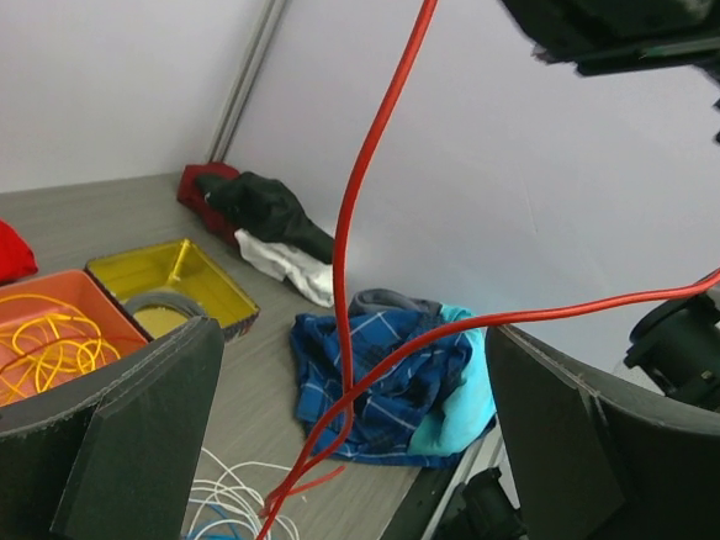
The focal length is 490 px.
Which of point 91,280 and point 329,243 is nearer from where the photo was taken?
point 91,280

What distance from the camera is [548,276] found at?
2.508 ft

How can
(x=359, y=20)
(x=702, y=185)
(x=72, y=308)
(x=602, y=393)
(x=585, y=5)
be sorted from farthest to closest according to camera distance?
(x=359, y=20) → (x=702, y=185) → (x=72, y=308) → (x=585, y=5) → (x=602, y=393)

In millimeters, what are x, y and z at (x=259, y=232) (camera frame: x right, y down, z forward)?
(-163, -61, 787)

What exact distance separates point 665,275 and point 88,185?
907mm

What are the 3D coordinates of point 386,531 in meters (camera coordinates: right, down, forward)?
(0.032, 0.316, 0.578)

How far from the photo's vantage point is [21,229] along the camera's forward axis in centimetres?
65.7

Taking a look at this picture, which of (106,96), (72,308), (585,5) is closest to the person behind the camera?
(585,5)

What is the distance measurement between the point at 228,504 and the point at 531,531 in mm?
475

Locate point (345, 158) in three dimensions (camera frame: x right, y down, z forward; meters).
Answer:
(-0.026, -0.202, 0.880)

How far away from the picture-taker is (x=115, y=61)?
698mm

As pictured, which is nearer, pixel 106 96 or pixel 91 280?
pixel 91 280

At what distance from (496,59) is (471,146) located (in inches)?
5.11

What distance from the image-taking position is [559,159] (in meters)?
0.712

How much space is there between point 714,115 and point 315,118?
610mm

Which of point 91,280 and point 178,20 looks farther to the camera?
point 178,20

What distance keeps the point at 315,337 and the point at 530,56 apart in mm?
510

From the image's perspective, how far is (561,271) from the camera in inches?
29.66

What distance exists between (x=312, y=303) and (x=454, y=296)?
24.9cm

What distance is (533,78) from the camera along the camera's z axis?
69.9 centimetres

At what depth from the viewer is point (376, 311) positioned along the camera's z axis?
71.9 cm

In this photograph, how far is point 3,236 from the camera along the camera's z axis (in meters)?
0.588

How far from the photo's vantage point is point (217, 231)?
0.855 metres
